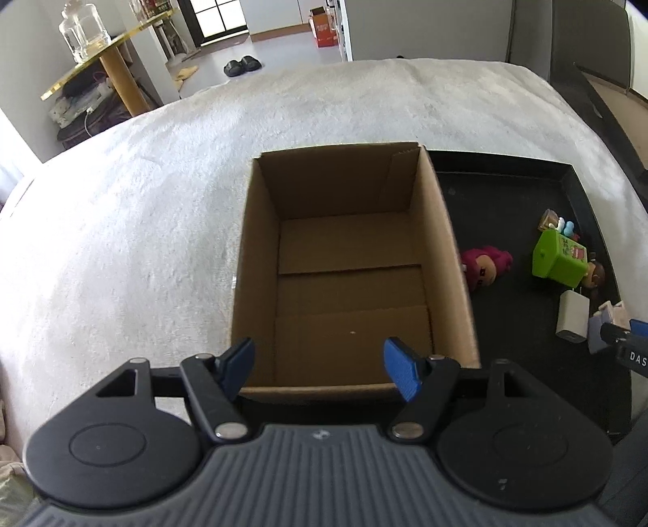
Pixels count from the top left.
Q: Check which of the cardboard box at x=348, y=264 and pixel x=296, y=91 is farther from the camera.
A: Probably pixel x=296, y=91.
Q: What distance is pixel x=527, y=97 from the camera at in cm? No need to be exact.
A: Looks like 42 centimetres.
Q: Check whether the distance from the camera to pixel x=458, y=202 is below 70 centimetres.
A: Yes
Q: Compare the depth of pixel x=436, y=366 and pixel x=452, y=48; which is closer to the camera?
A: The nearer one is pixel x=436, y=366.
